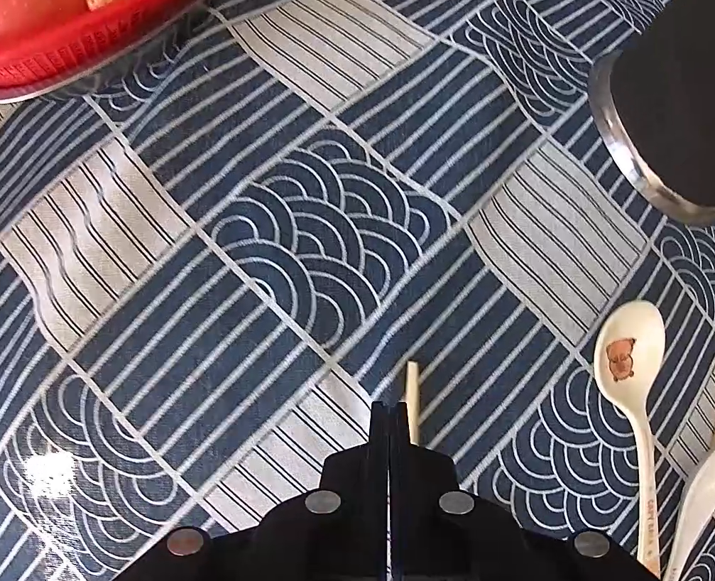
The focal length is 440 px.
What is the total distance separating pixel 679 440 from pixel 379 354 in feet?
0.510

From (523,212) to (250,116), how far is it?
125mm

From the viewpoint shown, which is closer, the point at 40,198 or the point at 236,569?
the point at 236,569

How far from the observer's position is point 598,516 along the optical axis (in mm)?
152

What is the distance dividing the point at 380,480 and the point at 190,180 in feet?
0.451

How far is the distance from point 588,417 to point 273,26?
9.19 inches

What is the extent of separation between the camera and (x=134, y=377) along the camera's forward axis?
0.149m

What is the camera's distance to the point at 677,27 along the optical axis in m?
0.125

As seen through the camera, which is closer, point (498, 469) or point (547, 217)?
point (498, 469)

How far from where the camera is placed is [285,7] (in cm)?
19.1

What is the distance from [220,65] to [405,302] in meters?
0.137

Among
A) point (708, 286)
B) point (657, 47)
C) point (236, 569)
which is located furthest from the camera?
point (708, 286)

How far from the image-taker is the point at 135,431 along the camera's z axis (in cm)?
14.5

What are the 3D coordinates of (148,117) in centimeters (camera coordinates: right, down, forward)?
(-9.5, -7.8, 17.0)

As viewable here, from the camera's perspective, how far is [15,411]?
139 mm

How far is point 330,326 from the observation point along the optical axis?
160 millimetres

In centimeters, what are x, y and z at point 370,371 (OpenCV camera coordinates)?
(0.5, 2.9, 15.7)

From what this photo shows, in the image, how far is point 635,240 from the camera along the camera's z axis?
0.590 feet

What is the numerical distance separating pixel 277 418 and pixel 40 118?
7.49 inches

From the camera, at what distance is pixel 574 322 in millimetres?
168

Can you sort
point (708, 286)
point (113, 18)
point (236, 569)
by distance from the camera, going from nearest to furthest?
point (236, 569)
point (113, 18)
point (708, 286)

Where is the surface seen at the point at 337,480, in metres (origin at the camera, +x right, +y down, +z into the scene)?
(-0.005, 0.040, 0.087)

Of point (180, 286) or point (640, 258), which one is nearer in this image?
point (180, 286)
